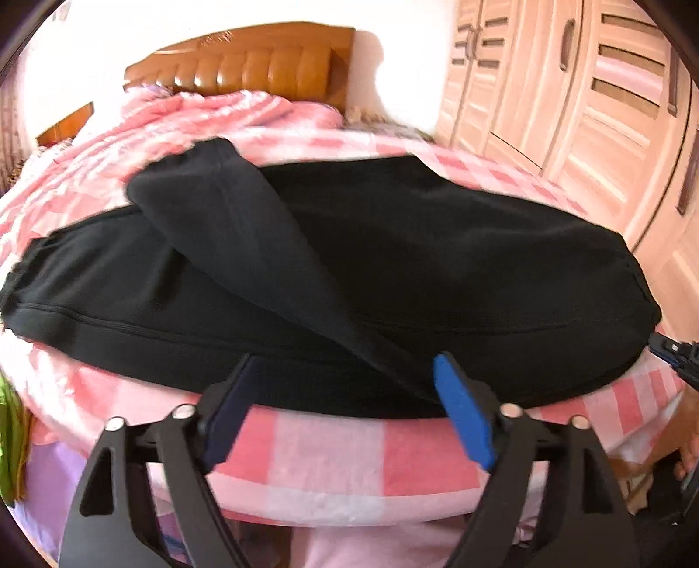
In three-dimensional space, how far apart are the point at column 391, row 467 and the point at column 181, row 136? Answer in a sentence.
In the real scene, the point at column 391, row 467 and the point at column 181, row 136 are separated by 66.6cm, point to point.

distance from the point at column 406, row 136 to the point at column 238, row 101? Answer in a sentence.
In the real scene, the point at column 406, row 136 and the point at column 238, row 101 are separated by 93.3cm, point to point.

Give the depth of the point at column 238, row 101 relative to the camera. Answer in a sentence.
The depth of the point at column 238, row 101 is 105.1cm.

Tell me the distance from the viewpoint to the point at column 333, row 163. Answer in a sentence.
From the lens, the point at column 333, row 163 is about 28.6cm away.

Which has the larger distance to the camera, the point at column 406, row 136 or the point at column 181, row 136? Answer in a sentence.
Seen from the camera, of the point at column 406, row 136 and the point at column 181, row 136 the further one is the point at column 406, row 136.

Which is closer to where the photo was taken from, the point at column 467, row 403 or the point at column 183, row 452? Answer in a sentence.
Of the point at column 467, row 403 and the point at column 183, row 452, the shallower in depth is the point at column 183, row 452.

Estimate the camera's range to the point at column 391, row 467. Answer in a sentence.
The camera is separated from the point at column 391, row 467 by 10.9cm.

